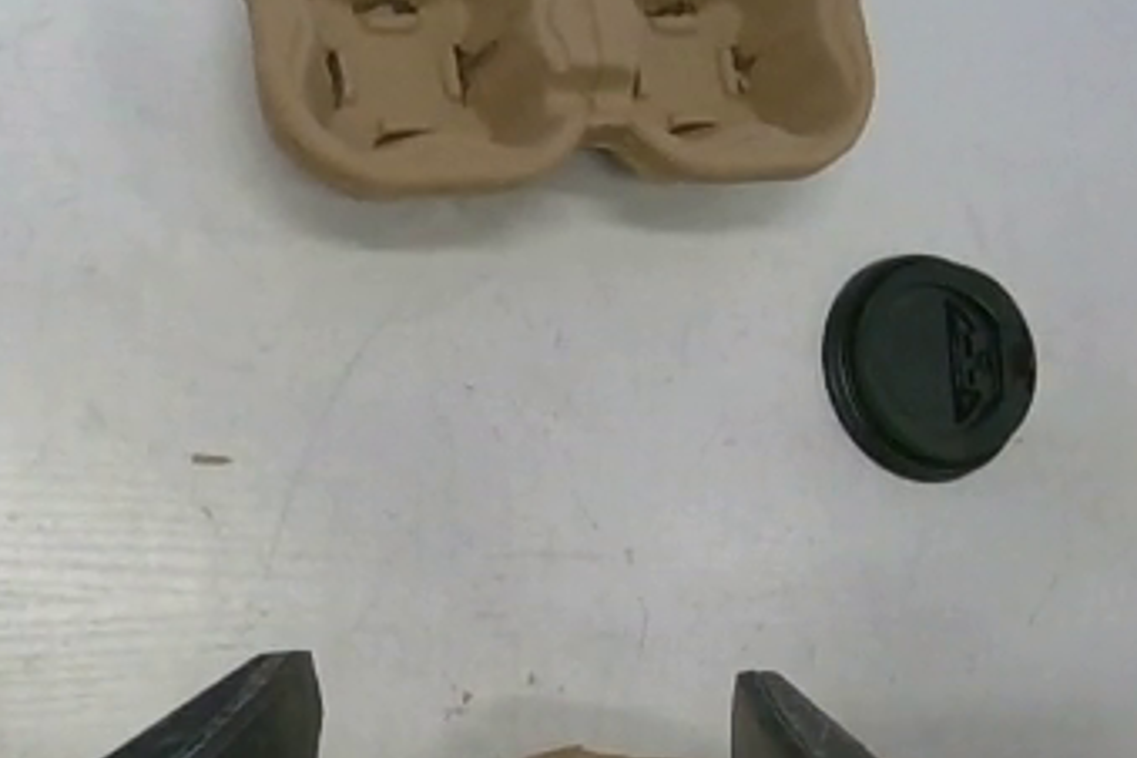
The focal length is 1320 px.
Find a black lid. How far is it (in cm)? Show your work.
Pixel: (930, 370)
Edges: (929, 256), (929, 481)
Apparent span = 481 - 256 = 225 px
Physical span ≈ 8.7 cm
Distance = focal length * physical span / apparent span = 1320 * 8.7 / 225 = 51.0 cm
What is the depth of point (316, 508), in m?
0.428
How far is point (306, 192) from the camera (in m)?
0.440
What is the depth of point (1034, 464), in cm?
53.5
